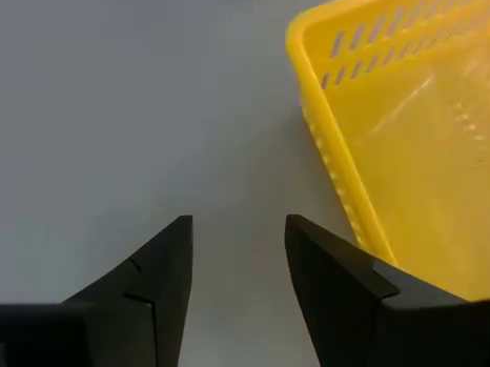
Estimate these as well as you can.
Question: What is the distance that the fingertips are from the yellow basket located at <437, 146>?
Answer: approximately 10.9cm

